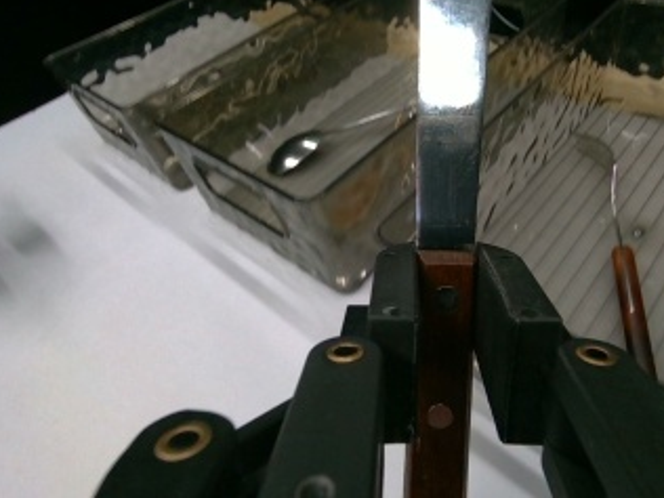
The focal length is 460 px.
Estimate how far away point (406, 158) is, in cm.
25.1
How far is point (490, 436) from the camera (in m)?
0.202
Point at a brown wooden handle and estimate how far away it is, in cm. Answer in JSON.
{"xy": [639, 345], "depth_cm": 20.8}
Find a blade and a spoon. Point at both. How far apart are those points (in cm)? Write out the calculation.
Blade: at (452, 57), depth ≈ 8.5 cm
Spoon: at (299, 148), depth ≈ 35.5 cm
Offset across the image ≈ 9.6 cm
Depth offset = 35.5 − 8.5 = 27.0 cm
Straight-line distance = √(offset across the image² + depth offset²) = √(9.6² + 27.0²) = 28.7 cm
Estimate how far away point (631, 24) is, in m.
0.307
